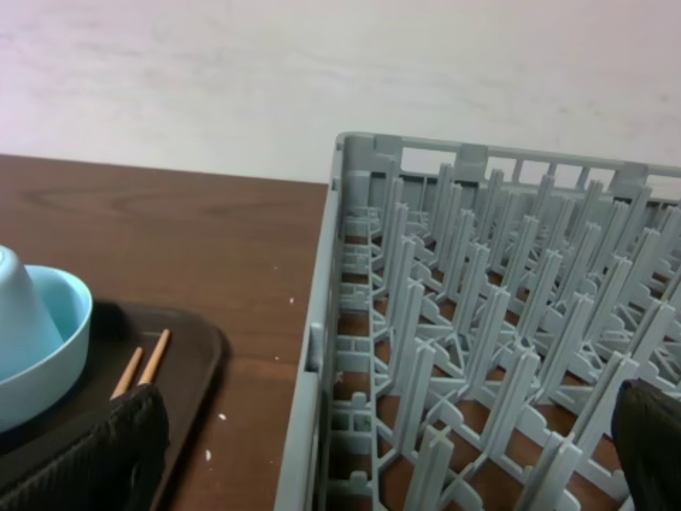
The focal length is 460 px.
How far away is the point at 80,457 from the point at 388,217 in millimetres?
409

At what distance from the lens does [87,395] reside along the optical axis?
29.7 cm

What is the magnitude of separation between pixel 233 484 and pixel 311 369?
10.2 centimetres

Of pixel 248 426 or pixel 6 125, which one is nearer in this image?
pixel 248 426

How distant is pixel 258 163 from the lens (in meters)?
0.604

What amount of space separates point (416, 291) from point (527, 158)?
27.1 centimetres

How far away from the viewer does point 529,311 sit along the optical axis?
34.1 cm

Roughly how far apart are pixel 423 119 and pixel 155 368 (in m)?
0.413

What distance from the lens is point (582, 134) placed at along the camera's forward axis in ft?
1.841

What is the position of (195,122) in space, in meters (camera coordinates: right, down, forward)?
(-0.177, -0.163, 0.581)

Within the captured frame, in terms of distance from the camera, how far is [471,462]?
26.2cm

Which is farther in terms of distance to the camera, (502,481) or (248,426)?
(248,426)

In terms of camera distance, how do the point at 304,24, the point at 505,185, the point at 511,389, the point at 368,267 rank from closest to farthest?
the point at 511,389 < the point at 368,267 < the point at 505,185 < the point at 304,24

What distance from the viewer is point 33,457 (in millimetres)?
67

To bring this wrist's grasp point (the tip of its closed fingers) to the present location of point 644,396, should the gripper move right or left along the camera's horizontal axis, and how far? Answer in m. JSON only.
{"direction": "right", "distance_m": 0.049}

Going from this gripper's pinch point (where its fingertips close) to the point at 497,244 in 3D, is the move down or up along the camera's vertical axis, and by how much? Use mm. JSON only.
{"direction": "up", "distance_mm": 45}

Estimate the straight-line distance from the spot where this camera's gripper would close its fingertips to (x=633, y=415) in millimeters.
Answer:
50

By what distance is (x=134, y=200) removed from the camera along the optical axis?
1.752 feet

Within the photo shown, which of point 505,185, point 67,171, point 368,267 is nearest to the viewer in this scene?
point 368,267

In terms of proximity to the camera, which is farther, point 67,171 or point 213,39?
point 67,171

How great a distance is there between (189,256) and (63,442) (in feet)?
1.275

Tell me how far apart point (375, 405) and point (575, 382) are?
156mm

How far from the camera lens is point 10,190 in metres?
0.530

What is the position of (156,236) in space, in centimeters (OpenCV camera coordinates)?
(-18.0, -1.9, 47.2)

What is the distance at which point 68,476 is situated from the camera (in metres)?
0.071

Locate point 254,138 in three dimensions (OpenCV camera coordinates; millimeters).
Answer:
(-106, -147, 588)

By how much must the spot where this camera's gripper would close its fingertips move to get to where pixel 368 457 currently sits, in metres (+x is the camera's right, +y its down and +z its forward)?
(0.008, 0.080, 0.165)
